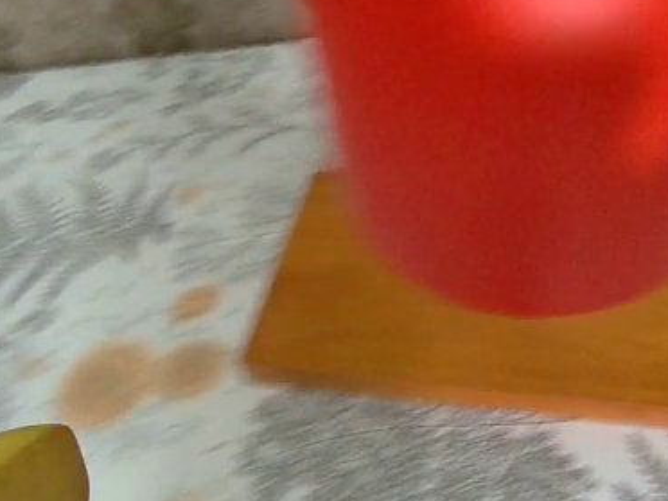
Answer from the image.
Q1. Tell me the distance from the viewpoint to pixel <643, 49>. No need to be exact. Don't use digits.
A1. Eight centimetres.

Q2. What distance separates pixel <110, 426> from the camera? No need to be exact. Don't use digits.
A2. Thirty-three centimetres.

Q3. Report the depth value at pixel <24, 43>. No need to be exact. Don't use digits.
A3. Fifty-five centimetres.

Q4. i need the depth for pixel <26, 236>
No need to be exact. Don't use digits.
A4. Forty-three centimetres.

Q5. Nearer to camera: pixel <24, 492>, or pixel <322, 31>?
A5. Pixel <24, 492>.

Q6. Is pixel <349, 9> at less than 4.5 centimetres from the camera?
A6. No.

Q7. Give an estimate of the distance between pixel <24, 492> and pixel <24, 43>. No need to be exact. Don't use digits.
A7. Fifty-three centimetres.

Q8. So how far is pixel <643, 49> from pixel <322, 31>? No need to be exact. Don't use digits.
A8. Five centimetres.

